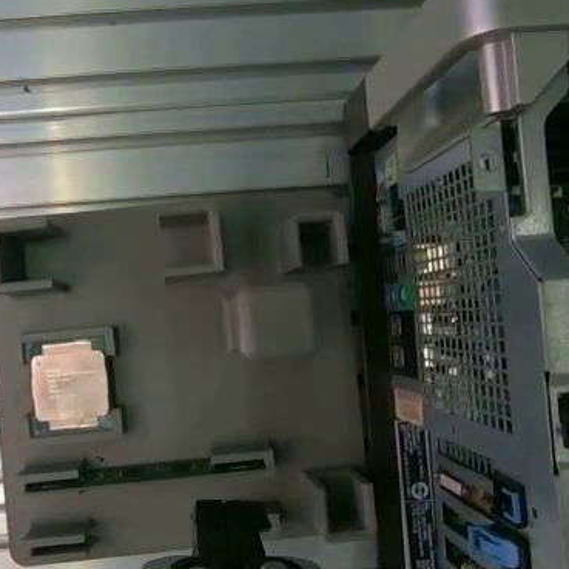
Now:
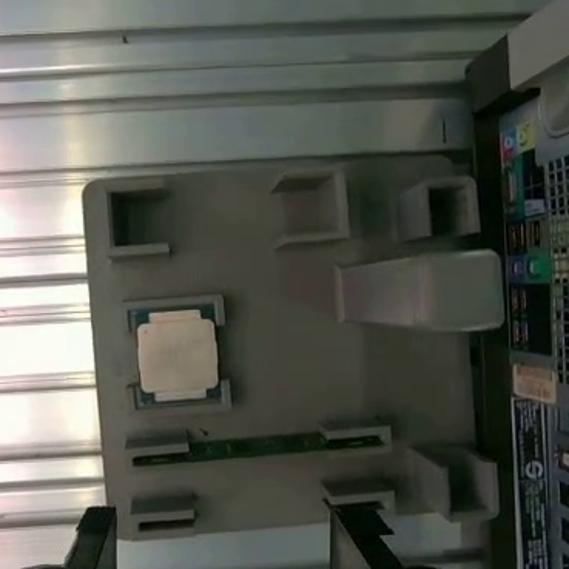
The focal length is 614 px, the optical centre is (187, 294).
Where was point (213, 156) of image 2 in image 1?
[107, 195]
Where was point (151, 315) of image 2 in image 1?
[44, 347]
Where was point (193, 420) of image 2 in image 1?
[88, 447]
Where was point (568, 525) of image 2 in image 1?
[450, 544]
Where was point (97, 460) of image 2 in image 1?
[0, 487]
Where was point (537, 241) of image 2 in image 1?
[404, 270]
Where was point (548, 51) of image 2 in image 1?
[389, 94]
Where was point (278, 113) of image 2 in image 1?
[168, 154]
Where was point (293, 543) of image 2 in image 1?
hidden
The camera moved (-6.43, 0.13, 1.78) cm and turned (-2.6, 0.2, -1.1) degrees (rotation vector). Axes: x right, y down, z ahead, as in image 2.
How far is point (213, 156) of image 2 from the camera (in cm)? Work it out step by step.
Same point in image 1: (107, 195)
Lens distortion: small
Without the rotation = (107, 195) rotated by (2.6, -0.2, 1.1) degrees = (106, 165)
Parallax in x = 106 − 213 = -107 px
Pixels from centre = 106 − 187 = -81 px
Depth = (focal length × move right − pixels from centre × move ahead) ÷ parallax = (614 × (-6.43) − (-81) × 1.78) ÷ (-107) = (-3948.02 − (-144.18)) ÷ (-107) = -3803.84 ÷ (-107) = 35.5 cm
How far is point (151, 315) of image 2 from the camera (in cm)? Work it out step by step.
Same point in image 1: (44, 347)
Lens distortion: small
Without the rotation = (44, 347) rotated by (2.6, -0.2, 1.1) degrees = (41, 316)
Parallax in x = 41 − 151 = -110 px
Pixels from centre = 41 − 187 = -146 px
Depth = (focal length × move right − pixels from centre × move ahead) ÷ parallax = (614 × (-6.43) − (-146) × 1.78) ÷ (-110) = (-3948.02 − (-259.88)) ÷ (-110) = -3688.14 ÷ (-110) = 33.5 cm
